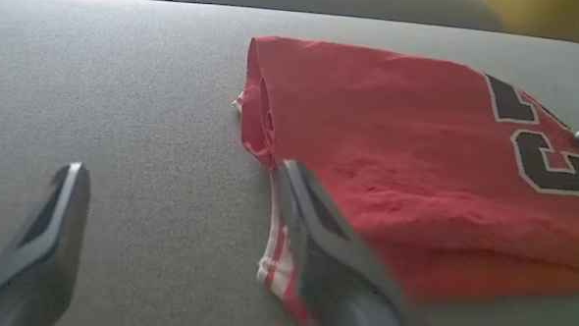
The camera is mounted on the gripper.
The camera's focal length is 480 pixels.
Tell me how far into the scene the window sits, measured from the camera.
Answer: can't see any window
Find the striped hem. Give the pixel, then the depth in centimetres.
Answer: <275, 261>, 24.5 centimetres
